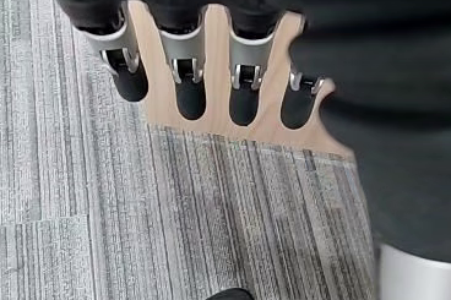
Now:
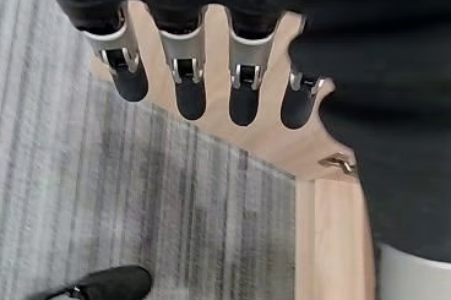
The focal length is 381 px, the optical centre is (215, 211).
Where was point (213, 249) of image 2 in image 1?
[306, 255]
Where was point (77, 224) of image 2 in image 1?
[172, 263]
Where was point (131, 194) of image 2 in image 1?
[213, 222]
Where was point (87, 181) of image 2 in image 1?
[171, 221]
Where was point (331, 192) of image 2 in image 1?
hidden
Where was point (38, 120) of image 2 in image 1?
[116, 179]
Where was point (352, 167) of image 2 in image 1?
hidden
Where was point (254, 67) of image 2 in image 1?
on the gripper
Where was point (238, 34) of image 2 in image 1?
on the gripper
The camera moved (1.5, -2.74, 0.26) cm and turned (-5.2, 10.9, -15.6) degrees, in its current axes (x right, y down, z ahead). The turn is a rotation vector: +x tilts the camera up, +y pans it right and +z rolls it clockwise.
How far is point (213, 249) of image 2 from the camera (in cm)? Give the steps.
Match in image 1: (306, 255)
Lens distortion: small
Without the rotation = (306, 255) rotated by (5.2, -10.9, 15.6) degrees = (222, 232)
Parallax in y = 232 - 249 = -17 px
Pixels from centre = 232 - 211 = 21 px
Depth = (focal length * move down - pixels from centre * move ahead) / parallax = (381 * (-2.74) - 21 * 0.26) / (-17) = (-1043.94 - 5.46) / (-17) = -1049.4 / (-17) = 61.7 cm
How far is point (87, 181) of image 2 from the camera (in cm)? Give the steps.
Match in image 1: (171, 221)
Lens distortion: small
Without the rotation = (171, 221) rotated by (5.2, -10.9, 15.6) degrees = (99, 163)
Parallax in y = 163 - 181 = -18 px
Pixels from centre = 163 - 211 = -48 px
Depth = (focal length * move down - pixels from centre * move ahead) / parallax = (381 * (-2.74) - (-48) * 0.26) / (-18) = (-1043.94 - (-12.48)) / (-18) = -1031.46 / (-18) = 57.3 cm
